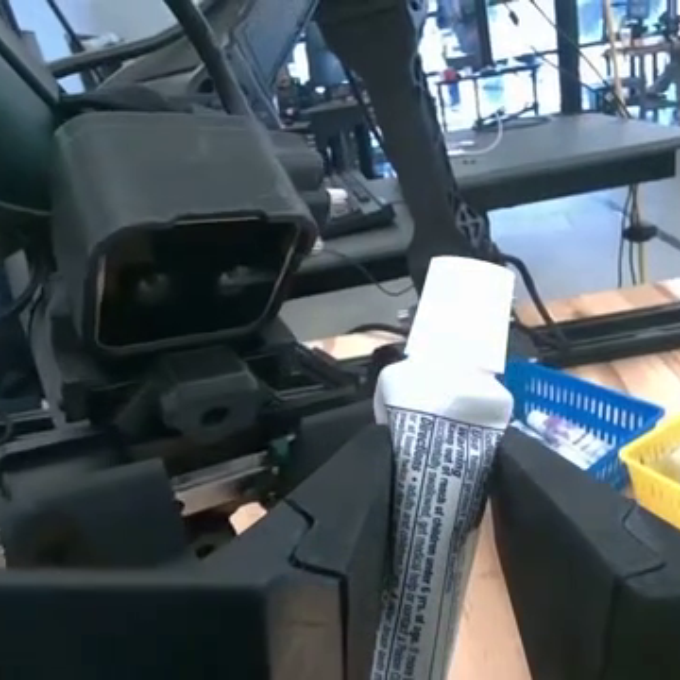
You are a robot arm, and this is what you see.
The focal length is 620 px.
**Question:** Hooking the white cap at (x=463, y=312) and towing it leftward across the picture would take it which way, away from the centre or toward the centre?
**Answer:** Toward the centre

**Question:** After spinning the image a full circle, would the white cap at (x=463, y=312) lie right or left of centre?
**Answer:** Right

